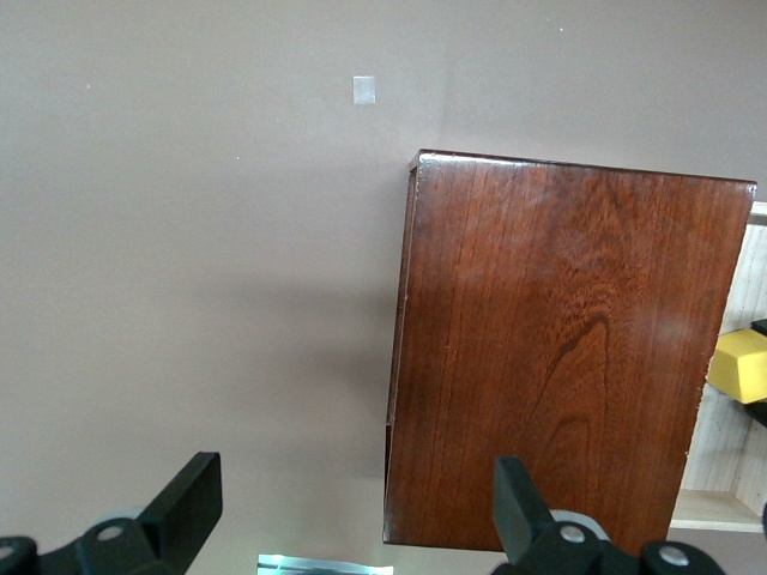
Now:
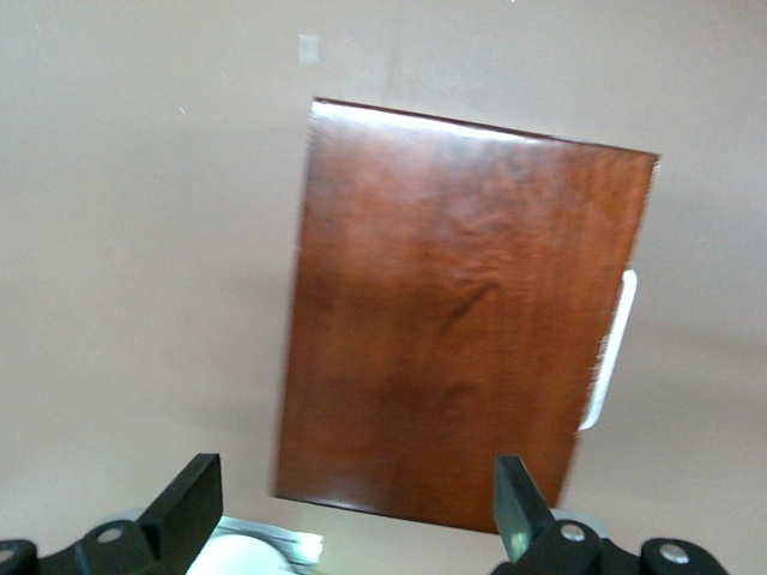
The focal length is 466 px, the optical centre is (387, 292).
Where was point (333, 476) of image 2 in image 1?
[446, 517]
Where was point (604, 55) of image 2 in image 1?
[652, 77]
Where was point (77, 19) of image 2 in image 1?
[128, 76]
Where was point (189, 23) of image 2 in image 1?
[242, 71]
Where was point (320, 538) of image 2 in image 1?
[393, 569]
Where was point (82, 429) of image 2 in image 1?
[145, 483]
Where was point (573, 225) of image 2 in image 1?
[676, 255]
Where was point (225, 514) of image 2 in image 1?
[297, 555]
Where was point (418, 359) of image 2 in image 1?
[528, 396]
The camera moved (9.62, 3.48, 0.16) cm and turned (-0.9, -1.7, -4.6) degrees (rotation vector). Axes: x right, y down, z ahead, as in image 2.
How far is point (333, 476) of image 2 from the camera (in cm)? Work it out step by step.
Same point in image 1: (446, 517)
Lens distortion: small
With the camera's turn undone = (446, 517) rotated by (0.9, 1.7, 4.6) degrees = (442, 513)
Disparity in x = 442 - 333 = 109 px
Pixels from centre = 442 - 387 = 55 px
Depth = (focal length * move right - pixels from centre * move ahead) / disparity = (466 * 9.62 - 55 * 0.16) / 109 = (4482.92 - 8.8) / 109 = 4474.12 / 109 = 41.0 cm
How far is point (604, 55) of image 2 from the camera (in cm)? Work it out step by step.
Same point in image 1: (652, 77)
Lens distortion: small
With the camera's turn undone = (652, 77) rotated by (0.9, 1.7, 4.6) degrees = (690, 87)
Disparity in x = 690 - 604 = 86 px
Pixels from centre = 690 - 387 = 303 px
Depth = (focal length * move right - pixels from centre * move ahead) / disparity = (466 * 9.62 - 303 * 0.16) / 86 = (4482.92 - 48.48) / 86 = 4434.44 / 86 = 51.6 cm
